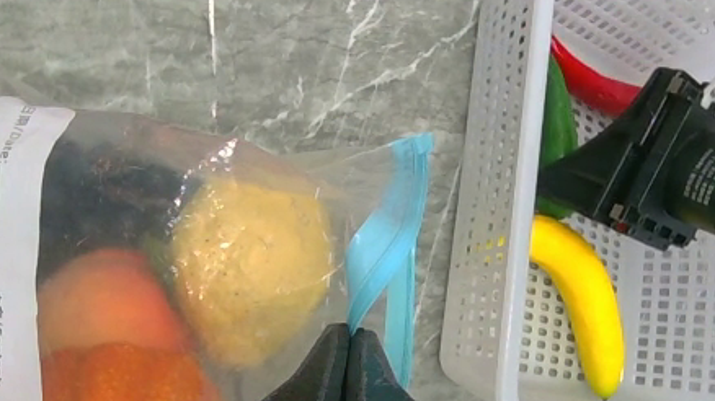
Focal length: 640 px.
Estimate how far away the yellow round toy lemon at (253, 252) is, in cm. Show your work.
Physical size ≈ 7.7 cm
Edges: (253, 183), (253, 365)
Apparent size = 365 - 183 = 182 px
Distance from the camera = focal length × physical size / apparent size = 640 × 7.7 / 182 = 27.1 cm
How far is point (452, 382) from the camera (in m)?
0.436
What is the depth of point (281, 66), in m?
0.379
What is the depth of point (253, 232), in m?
0.266
